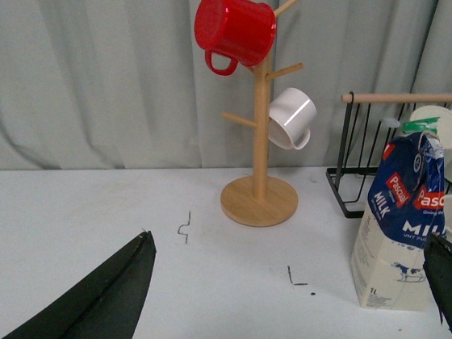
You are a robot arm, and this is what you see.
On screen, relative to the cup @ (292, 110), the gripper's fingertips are lower.
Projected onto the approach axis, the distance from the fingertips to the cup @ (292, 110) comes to 37.0 centimetres.
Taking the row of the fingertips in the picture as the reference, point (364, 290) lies below it.
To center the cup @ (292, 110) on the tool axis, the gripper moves 4.8 centimetres to the right and 9.3 centimetres down.
